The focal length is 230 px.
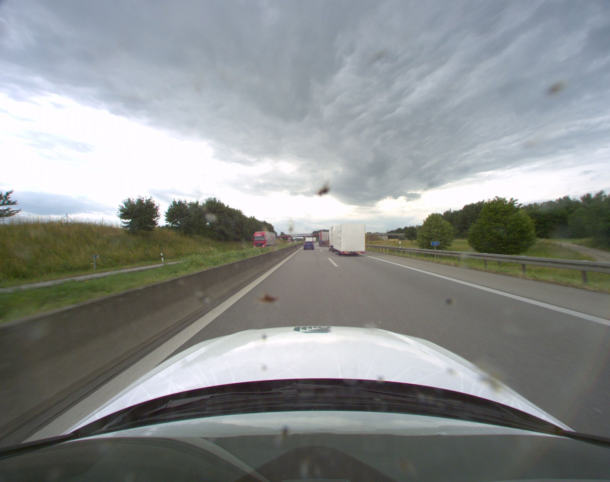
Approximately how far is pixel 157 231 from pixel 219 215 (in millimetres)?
19680

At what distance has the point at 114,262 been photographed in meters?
22.9

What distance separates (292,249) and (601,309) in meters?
28.0

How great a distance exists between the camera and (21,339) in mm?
2128

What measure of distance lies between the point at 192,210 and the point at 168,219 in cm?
570

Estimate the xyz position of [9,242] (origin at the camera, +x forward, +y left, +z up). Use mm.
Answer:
(17140, 22503, -182)

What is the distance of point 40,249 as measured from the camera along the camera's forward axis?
729 inches

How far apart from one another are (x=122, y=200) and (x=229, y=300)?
36315 millimetres

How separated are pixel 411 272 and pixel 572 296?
4860 millimetres

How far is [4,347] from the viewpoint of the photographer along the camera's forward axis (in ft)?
6.64

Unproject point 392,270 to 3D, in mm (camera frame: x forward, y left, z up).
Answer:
(10909, -3993, -1448)

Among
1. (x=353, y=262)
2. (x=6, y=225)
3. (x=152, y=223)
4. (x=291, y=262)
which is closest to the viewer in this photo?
(x=353, y=262)

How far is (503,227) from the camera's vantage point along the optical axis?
72.9 ft

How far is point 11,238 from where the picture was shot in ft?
58.8

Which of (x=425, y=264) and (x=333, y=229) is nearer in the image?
(x=425, y=264)

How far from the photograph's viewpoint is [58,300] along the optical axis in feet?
10.1

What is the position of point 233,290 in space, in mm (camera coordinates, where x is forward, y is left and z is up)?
(7015, 2323, -1552)

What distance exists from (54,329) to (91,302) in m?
0.47

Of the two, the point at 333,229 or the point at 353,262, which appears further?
the point at 333,229

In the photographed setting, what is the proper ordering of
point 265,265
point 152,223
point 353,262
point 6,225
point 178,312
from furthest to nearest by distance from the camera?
point 152,223 > point 6,225 > point 353,262 > point 265,265 > point 178,312

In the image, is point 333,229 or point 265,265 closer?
point 265,265

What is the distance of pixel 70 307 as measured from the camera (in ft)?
8.66

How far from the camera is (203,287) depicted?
5.56m
